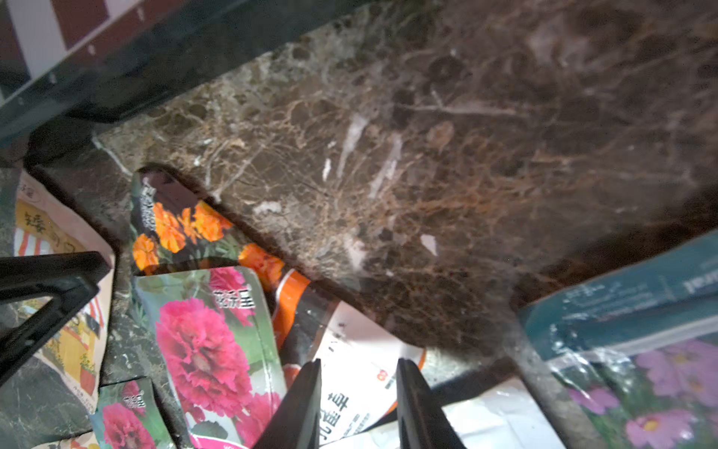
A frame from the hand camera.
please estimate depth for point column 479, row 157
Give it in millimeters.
~84 millimeters
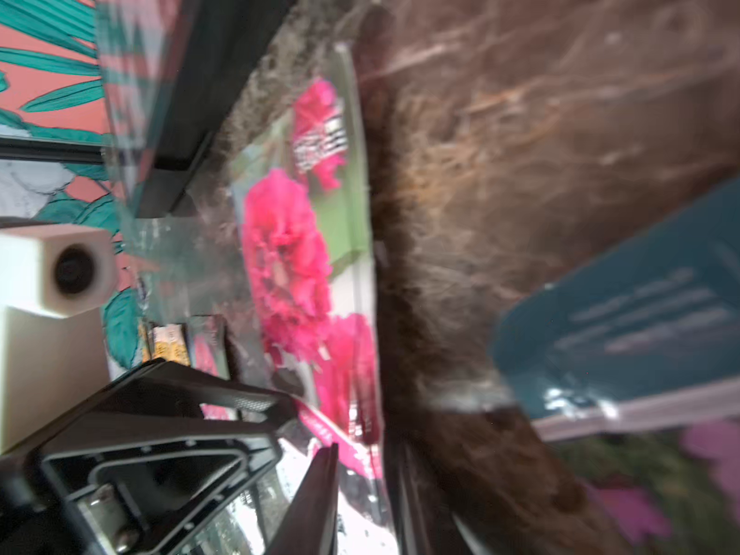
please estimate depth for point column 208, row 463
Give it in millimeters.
~122 millimeters
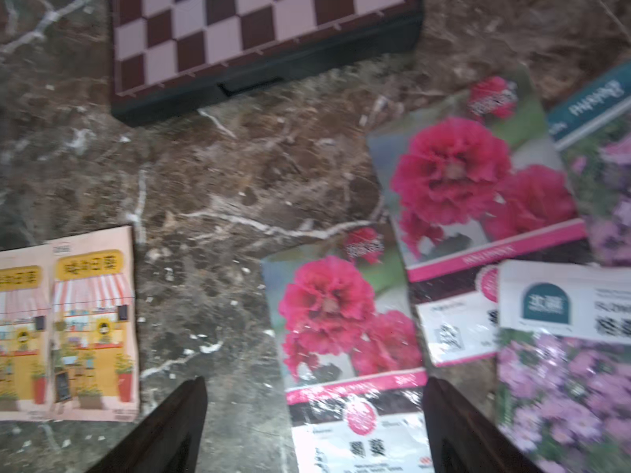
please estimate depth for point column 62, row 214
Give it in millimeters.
~289 millimeters
